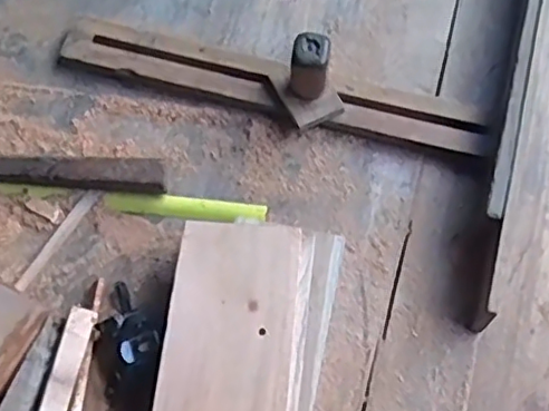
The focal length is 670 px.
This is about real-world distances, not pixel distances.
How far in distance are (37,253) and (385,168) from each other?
0.35 m

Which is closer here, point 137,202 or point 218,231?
point 218,231

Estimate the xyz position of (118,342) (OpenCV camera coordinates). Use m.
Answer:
(-0.130, 0.114, 0.557)

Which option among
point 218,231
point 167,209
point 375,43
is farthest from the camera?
point 375,43

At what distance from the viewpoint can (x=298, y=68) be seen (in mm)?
633

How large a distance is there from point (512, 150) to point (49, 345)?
1.451 ft

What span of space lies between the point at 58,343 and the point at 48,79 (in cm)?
30.9

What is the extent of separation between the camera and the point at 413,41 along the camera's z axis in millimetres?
748

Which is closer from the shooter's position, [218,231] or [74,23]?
[218,231]

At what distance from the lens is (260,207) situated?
645 mm

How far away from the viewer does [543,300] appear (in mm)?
603

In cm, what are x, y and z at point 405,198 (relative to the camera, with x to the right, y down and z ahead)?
(12.6, -0.6, 64.8)

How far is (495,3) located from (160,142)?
42.2 centimetres

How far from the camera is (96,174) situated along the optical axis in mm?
640

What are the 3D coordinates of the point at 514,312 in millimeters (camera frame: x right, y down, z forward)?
(212, 94, 593)

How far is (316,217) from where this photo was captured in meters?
0.64

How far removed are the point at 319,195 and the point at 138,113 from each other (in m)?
0.21

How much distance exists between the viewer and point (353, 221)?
639 mm

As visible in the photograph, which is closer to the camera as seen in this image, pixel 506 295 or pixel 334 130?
pixel 506 295

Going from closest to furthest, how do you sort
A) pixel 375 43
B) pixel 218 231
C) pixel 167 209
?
pixel 218 231 → pixel 167 209 → pixel 375 43

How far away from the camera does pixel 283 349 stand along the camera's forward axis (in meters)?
0.53

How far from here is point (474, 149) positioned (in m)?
0.65

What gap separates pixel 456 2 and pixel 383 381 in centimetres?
45.2
